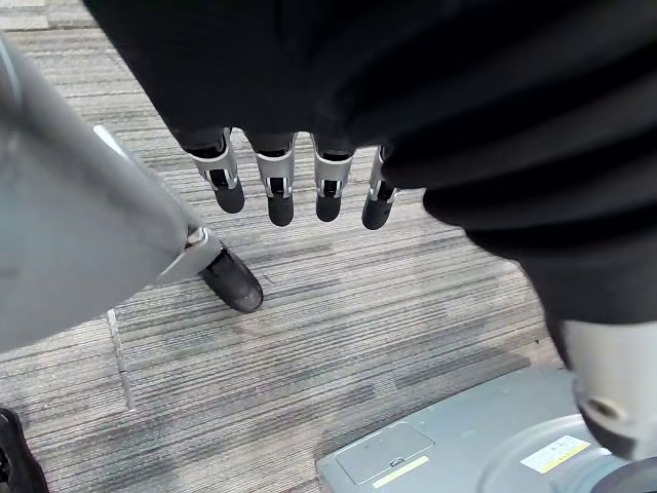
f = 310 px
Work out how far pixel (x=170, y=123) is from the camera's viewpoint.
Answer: roughly 8.2 centimeters
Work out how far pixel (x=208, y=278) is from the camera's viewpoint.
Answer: roughly 49.5 centimeters
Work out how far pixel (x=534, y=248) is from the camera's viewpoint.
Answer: roughly 7.7 centimeters
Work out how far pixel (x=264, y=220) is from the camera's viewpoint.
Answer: roughly 58.3 centimeters
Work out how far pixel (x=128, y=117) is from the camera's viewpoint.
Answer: roughly 53.4 centimeters
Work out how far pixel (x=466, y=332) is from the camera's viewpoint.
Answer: roughly 69.3 centimeters
